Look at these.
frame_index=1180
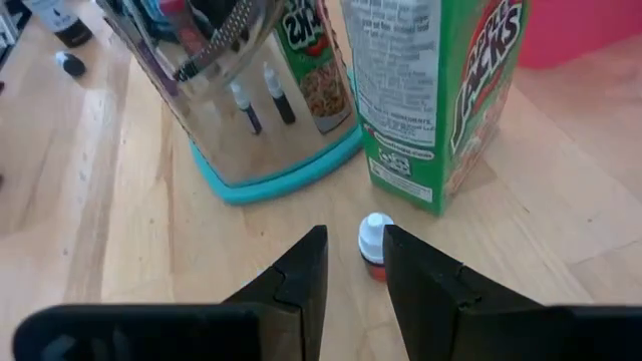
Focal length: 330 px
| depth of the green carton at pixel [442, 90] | 100 mm. |
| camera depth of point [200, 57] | 136 mm. |
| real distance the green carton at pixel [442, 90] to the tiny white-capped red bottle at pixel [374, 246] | 64 mm. |
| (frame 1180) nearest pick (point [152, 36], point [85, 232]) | Point [152, 36]. |
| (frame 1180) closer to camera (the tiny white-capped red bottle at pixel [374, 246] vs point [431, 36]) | Point [431, 36]. |
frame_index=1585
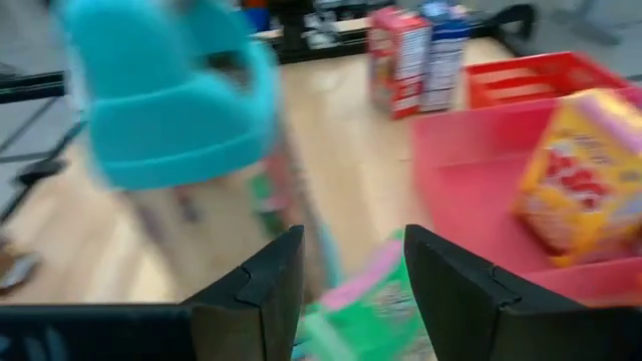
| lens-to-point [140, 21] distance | 95 mm. |
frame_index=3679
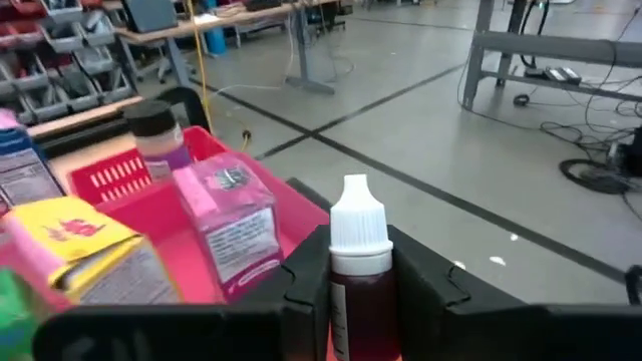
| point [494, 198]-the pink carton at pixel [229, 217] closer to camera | The pink carton at pixel [229, 217]. |
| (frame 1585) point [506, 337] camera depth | 57 mm. |
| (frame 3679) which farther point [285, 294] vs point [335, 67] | Point [335, 67]. |
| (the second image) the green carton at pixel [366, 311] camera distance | 143 mm. |
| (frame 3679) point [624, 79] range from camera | 1952 mm. |
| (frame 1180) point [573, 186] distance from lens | 161 mm. |
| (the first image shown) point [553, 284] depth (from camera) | 140 mm. |
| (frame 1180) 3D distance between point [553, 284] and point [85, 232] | 274 mm. |
